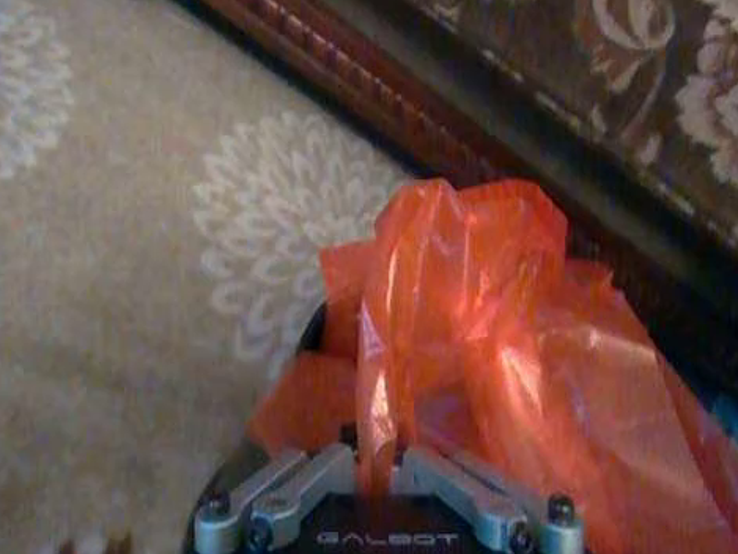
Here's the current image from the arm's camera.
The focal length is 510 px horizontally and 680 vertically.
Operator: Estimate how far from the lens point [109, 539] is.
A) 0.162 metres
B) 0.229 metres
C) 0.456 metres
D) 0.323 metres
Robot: C)
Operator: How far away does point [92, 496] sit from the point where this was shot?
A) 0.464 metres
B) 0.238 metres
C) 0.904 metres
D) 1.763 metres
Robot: A)
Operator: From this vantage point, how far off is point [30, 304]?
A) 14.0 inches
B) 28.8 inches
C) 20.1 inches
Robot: C)
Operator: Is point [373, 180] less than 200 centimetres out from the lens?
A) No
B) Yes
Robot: B)
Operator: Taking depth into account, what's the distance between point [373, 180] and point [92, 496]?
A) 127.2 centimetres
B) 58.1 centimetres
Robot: B)
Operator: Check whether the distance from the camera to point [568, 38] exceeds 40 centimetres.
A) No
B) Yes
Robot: B)
